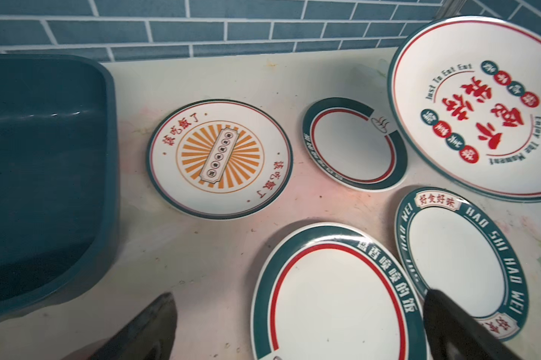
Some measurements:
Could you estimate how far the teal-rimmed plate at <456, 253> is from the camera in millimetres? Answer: approximately 343 mm
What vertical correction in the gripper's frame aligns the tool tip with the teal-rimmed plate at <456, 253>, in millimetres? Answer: 176 mm down
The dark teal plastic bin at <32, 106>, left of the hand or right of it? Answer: left
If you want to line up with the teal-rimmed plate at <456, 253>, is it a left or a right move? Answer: right
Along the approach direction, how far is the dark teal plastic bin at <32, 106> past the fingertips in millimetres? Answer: approximately 231 mm
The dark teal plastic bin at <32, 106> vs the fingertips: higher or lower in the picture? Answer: higher
